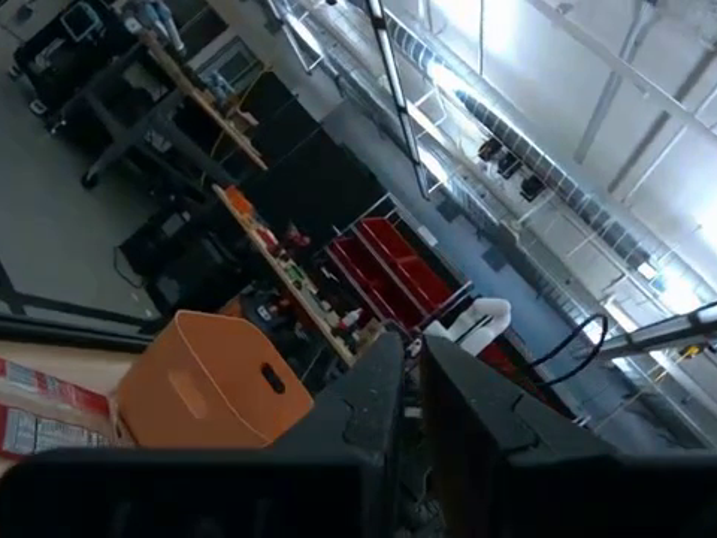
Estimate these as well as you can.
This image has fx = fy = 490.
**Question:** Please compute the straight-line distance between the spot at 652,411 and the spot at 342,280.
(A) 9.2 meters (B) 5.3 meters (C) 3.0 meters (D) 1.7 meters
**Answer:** (C) 3.0 meters

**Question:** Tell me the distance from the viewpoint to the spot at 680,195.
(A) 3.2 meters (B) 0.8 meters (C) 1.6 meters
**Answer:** (A) 3.2 meters

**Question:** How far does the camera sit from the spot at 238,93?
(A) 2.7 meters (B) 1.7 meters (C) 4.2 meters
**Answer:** (C) 4.2 meters

